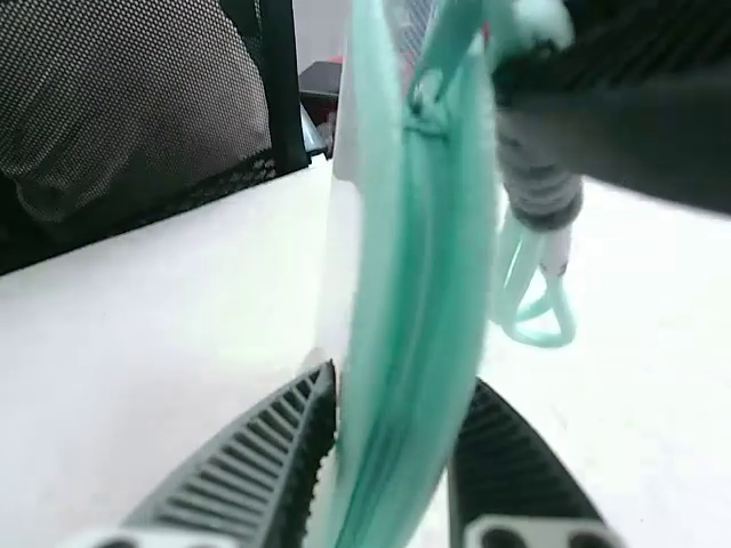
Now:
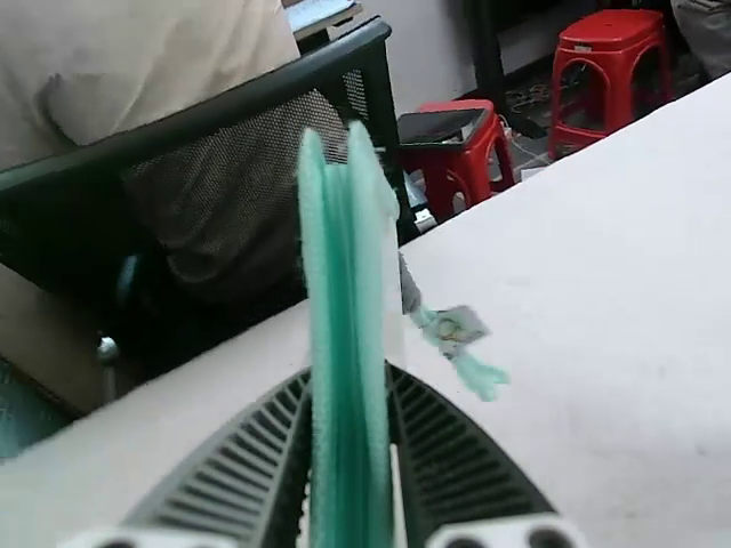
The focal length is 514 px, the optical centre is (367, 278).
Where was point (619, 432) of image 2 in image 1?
hidden
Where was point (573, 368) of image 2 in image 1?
hidden
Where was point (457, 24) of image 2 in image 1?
out of view
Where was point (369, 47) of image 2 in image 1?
out of view
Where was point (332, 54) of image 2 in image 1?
out of view
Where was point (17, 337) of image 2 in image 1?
out of view
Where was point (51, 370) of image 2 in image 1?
out of view
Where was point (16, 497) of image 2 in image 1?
out of view
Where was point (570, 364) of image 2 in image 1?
hidden
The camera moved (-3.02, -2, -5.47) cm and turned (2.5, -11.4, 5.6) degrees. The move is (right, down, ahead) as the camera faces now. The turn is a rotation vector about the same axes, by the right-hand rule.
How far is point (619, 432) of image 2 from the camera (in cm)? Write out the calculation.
In image 1: hidden, so can't triangulate
Estimated depth ≈ 32.6 cm
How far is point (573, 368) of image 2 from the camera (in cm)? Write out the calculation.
In image 1: hidden, so can't triangulate
Estimated depth ≈ 37.0 cm
